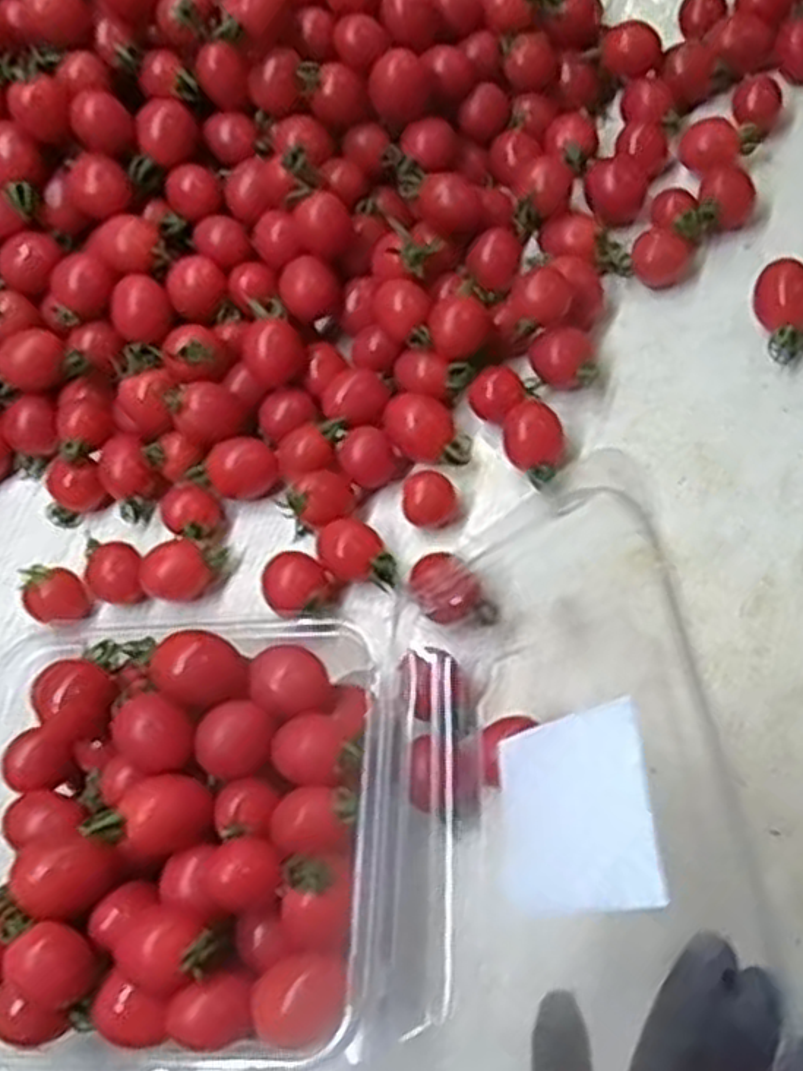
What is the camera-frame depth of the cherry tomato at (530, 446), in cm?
44.9
